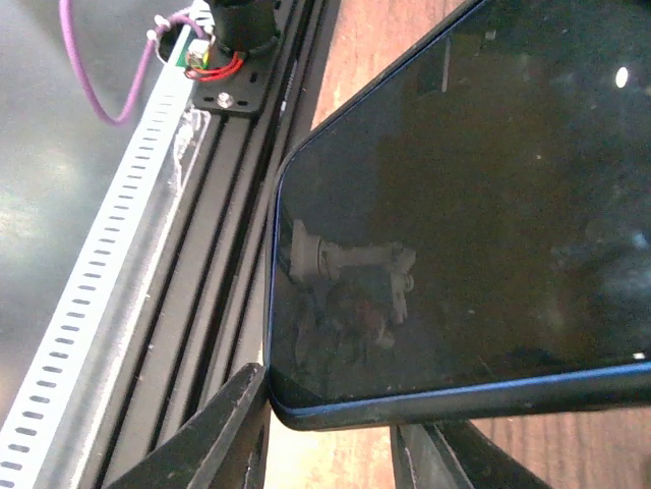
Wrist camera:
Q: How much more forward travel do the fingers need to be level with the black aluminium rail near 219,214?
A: 25.9 cm.
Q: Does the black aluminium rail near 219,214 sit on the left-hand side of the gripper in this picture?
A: Yes.
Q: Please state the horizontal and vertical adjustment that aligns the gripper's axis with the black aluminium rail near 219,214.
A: Left by 9.8 cm, down by 5.4 cm.
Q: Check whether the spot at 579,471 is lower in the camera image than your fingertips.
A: Yes.
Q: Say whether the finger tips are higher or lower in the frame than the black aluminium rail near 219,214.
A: Lower.
